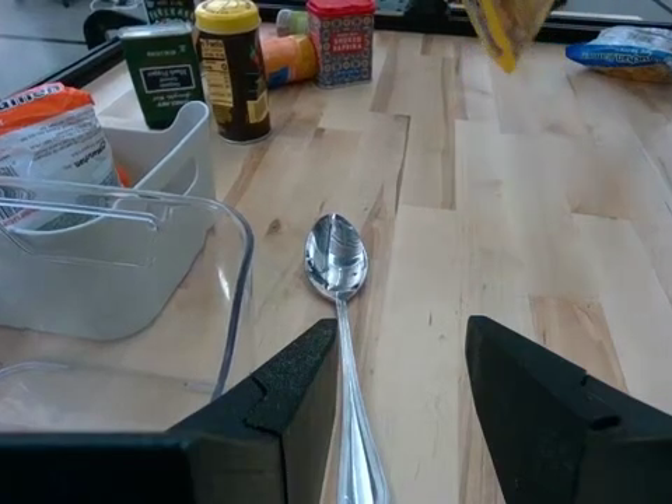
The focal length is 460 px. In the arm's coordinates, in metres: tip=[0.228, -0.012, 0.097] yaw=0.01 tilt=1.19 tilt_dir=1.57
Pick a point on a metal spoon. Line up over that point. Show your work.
Metal spoon: at (336, 262)
Spot straight below the gripper: below the image
Offset right in the image ~ -0.023 m
Offset up in the image ~ 0.131 m
Image right, in the arm's axes = (cos(yaw), sin(yaw)) = (cos(0.01), sin(0.01)) = (1.000, 0.010)
Image up, in the arm's axes = (-sin(yaw), cos(yaw)) = (-0.010, 1.000)
Move = offset right * image right + offset up * image up = -0.023 * (1.000, 0.010) + 0.131 * (-0.010, 1.000) = (-0.024, 0.131) m
Target = tip + move = (0.228, -0.012) + (-0.024, 0.131) = (0.204, 0.119) m
Distance to move = sqrt((-0.024)**2 + 0.131**2) = 0.133 m
Lined up before the move (within 0.02 m)? 0.133 >= 0.02, so no
